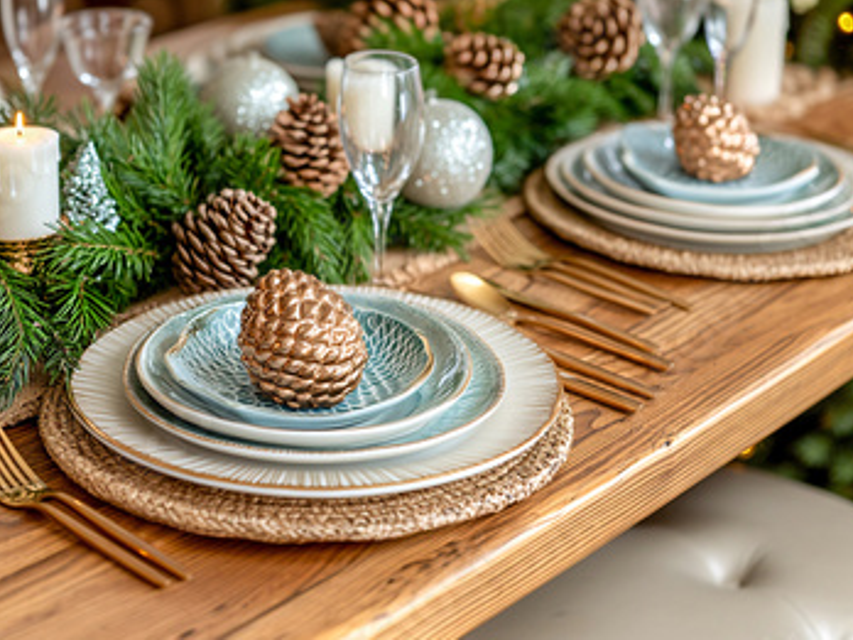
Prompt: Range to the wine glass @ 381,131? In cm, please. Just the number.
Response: 151.1

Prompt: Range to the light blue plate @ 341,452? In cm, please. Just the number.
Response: 129.7

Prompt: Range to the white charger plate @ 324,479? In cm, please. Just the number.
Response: 129.1

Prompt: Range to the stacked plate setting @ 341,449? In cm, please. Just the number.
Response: 131.1

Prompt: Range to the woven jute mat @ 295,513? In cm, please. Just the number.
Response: 127.7

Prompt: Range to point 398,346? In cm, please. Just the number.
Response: 143.2

